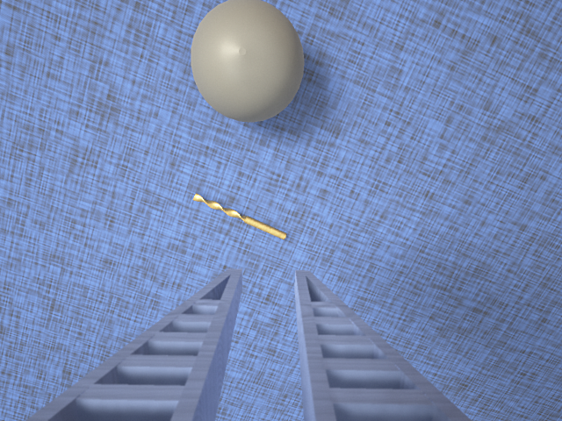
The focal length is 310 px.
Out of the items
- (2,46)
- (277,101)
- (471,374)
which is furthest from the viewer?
(471,374)

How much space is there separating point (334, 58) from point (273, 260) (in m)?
0.134

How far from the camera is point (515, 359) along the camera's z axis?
24.1 cm

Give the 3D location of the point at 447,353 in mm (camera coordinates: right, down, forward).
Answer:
(126, 109, 239)

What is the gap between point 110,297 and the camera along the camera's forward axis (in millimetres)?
224

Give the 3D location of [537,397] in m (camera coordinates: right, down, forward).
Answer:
(0.204, 0.149, 0.250)

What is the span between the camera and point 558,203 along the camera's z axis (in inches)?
8.28

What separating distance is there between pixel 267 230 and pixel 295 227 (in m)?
0.019

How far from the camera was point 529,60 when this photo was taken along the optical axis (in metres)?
0.188

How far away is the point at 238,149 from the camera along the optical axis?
0.653 ft

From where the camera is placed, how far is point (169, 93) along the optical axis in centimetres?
19.0

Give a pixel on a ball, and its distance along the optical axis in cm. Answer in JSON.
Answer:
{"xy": [247, 60], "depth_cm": 13.4}

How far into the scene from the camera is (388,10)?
18.0cm

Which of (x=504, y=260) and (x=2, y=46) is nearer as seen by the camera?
(x=2, y=46)

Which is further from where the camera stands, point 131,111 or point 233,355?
point 233,355

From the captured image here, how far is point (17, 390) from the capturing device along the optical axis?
24.3cm

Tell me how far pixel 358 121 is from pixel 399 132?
0.027m

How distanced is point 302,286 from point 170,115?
0.150 m
